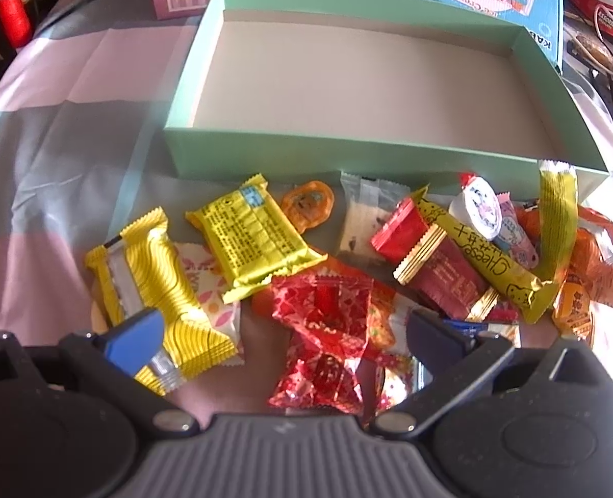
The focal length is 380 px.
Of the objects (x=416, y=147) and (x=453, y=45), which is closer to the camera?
(x=416, y=147)

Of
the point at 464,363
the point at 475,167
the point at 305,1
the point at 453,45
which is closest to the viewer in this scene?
the point at 464,363

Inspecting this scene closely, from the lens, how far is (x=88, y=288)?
23.0cm

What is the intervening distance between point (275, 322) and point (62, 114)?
28.7 cm

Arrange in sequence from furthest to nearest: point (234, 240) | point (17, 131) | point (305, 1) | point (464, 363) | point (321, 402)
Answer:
point (305, 1)
point (17, 131)
point (234, 240)
point (321, 402)
point (464, 363)

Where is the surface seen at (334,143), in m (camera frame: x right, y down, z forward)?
(0.019, -0.069, 0.243)

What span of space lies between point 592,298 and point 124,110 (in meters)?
0.439

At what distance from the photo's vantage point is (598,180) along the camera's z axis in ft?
0.880

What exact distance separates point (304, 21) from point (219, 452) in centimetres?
43.8

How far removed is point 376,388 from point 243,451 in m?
0.182

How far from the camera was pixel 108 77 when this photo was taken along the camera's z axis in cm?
32.4

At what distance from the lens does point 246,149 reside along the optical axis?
249mm

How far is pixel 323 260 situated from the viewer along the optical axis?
0.799ft

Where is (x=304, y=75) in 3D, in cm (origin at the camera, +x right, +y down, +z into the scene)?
(-0.1, -16.7, 34.0)

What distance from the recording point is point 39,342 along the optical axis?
0.208 m

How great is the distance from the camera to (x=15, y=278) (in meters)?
0.224

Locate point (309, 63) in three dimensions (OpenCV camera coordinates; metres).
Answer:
(0.005, -0.186, 0.349)

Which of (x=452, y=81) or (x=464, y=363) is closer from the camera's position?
(x=464, y=363)

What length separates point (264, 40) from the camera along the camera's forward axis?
1.187ft

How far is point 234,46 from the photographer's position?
1.157 feet

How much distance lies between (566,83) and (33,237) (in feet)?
2.143

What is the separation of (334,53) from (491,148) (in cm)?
18.7

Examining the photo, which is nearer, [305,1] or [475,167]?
[475,167]
